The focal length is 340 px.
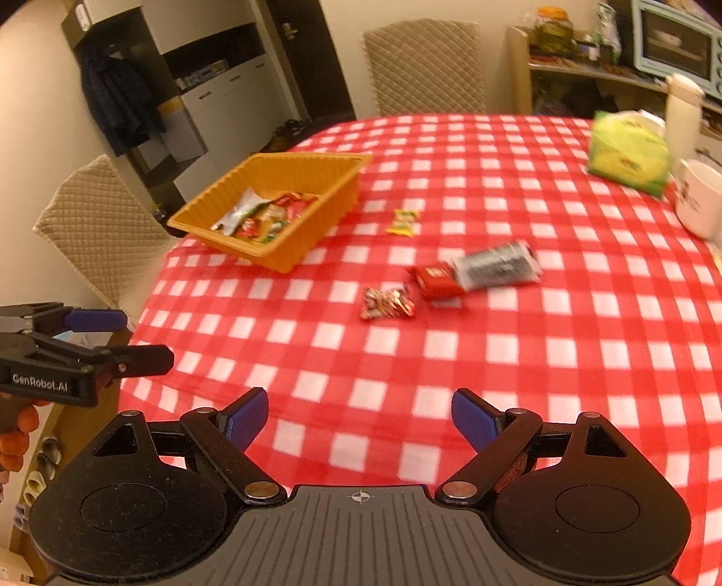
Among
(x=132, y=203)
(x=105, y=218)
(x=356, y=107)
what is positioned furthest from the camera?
(x=356, y=107)

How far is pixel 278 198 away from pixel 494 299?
36.4 centimetres

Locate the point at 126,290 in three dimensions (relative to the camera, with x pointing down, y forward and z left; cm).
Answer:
(-8.8, 114.1, 96.7)

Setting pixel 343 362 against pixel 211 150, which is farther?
pixel 211 150

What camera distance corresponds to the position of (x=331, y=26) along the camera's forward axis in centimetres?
105.3

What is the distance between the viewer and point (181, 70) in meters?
1.769

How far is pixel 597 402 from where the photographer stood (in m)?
0.215

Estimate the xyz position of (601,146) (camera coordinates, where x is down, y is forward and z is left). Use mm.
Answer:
(-235, 346, -342)

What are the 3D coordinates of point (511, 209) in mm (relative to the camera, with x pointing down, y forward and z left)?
(-127, 379, -189)

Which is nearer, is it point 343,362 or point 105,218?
point 343,362

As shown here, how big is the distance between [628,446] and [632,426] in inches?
8.05

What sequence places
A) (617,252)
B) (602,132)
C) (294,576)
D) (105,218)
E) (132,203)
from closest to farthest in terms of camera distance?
(294,576)
(617,252)
(602,132)
(105,218)
(132,203)

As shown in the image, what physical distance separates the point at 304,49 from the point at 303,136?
90.9 centimetres

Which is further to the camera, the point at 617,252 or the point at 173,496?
the point at 617,252

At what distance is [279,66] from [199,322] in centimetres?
315.0

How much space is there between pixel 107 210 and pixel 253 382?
1236 millimetres

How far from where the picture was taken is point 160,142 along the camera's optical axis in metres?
1.968

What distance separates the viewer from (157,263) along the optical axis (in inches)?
46.86

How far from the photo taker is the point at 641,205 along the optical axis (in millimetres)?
329

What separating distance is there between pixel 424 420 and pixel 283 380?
0.138 metres

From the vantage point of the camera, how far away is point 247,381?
316mm

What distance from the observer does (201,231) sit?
0.399 meters

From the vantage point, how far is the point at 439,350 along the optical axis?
0.287 meters
